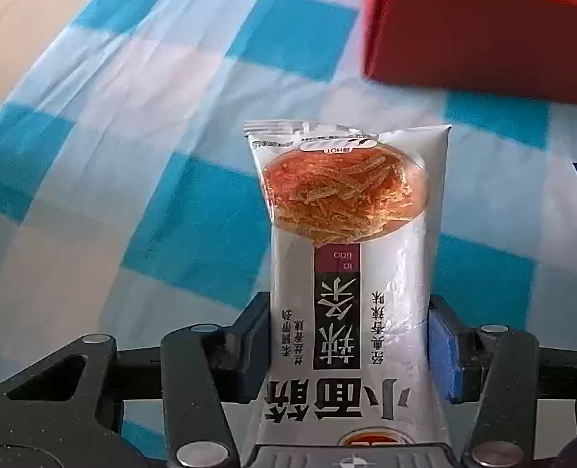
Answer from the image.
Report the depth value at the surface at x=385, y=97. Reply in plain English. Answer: The distance from the camera to the surface at x=385, y=97 is 8.7 in.
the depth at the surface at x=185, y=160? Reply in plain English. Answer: The estimated depth of the surface at x=185, y=160 from the camera is 8.3 in.
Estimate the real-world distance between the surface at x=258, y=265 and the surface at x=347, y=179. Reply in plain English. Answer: The estimated distance from the surface at x=347, y=179 to the surface at x=258, y=265 is 2.4 in.
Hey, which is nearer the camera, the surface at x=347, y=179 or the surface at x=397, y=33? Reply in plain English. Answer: Comparing how far the surface at x=347, y=179 and the surface at x=397, y=33 are from the camera, the nearer is the surface at x=347, y=179.
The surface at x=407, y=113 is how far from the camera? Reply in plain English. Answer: The distance from the camera to the surface at x=407, y=113 is 8.6 in.
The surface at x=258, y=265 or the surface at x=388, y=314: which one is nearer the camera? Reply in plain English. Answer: Between the surface at x=258, y=265 and the surface at x=388, y=314, the one that comes first in depth is the surface at x=388, y=314.
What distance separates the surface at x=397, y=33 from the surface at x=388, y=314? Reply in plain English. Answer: Measured point to point, the surface at x=397, y=33 and the surface at x=388, y=314 are 4.7 in apart.
